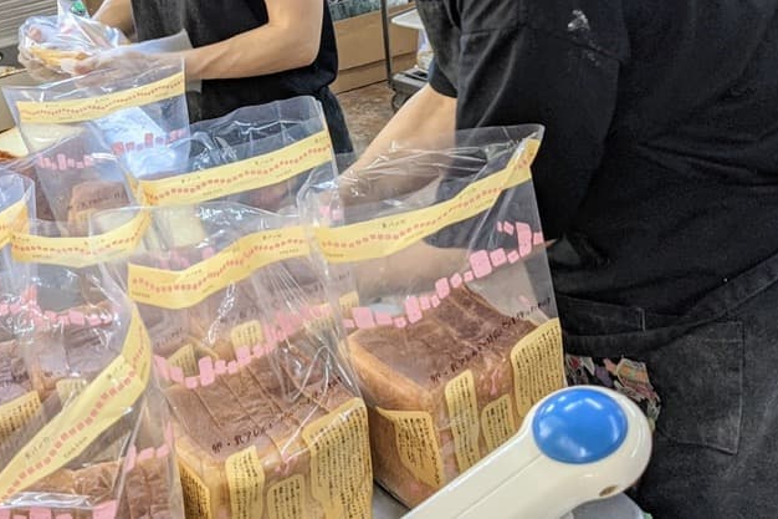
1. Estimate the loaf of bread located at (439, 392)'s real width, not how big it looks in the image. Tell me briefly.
Roughly 5.6 in.
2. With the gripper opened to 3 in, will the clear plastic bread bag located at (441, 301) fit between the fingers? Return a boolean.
false
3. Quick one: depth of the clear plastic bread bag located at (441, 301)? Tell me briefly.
Its depth is about 36.8 in.
